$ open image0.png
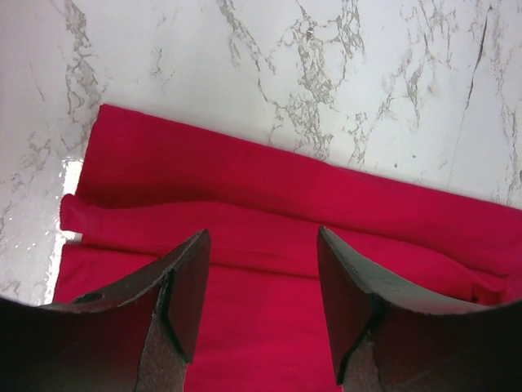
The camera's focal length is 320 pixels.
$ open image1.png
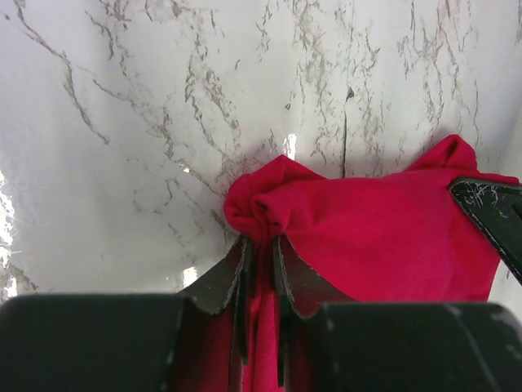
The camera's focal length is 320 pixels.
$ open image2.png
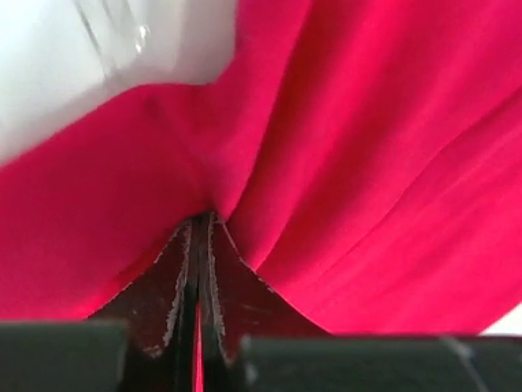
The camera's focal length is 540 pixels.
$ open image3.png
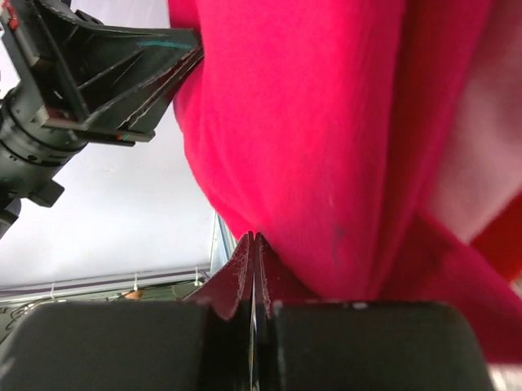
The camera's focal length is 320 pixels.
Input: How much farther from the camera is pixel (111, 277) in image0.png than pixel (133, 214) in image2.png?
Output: 6.8 cm.
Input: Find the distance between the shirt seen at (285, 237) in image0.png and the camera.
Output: 24.9 cm.
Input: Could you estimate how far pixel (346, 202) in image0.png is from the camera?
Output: 26.6 cm.
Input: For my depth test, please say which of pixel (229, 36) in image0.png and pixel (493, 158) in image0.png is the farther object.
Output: Pixel (493, 158) in image0.png.
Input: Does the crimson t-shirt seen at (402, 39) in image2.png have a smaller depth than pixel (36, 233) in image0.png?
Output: Yes.
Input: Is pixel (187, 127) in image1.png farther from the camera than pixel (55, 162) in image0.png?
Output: No.
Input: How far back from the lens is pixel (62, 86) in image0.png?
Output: 18.7 cm.
